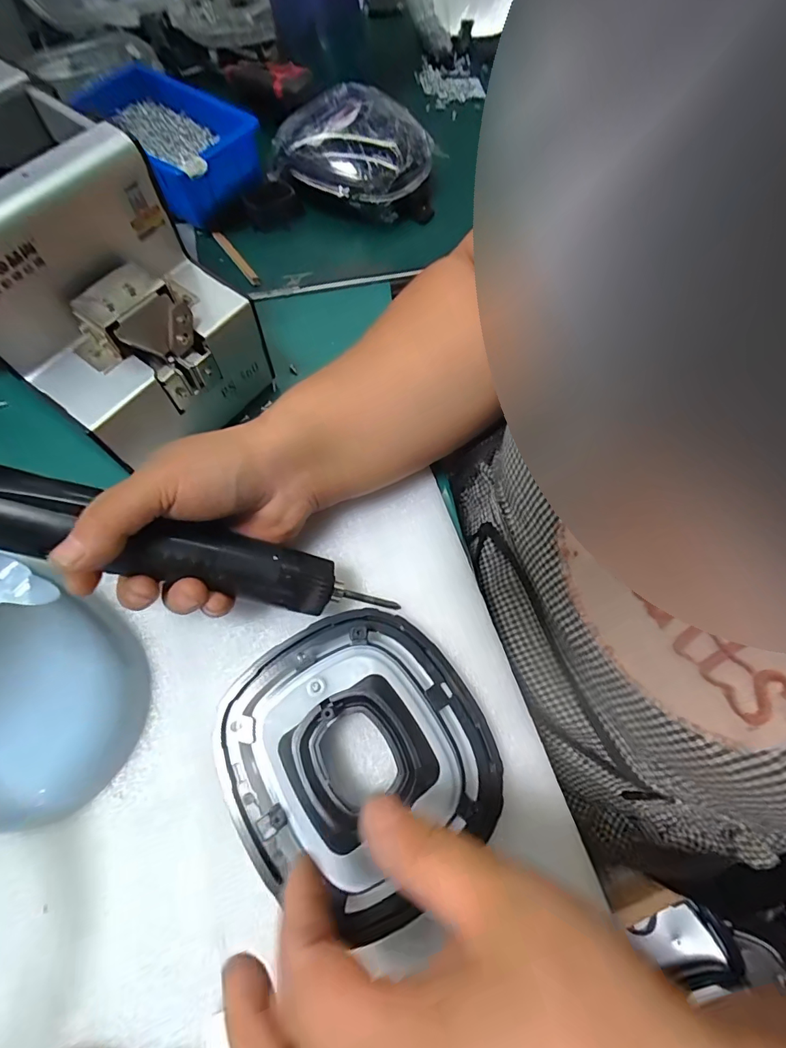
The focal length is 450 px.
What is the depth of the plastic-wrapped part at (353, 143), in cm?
39.9
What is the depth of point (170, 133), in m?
0.372
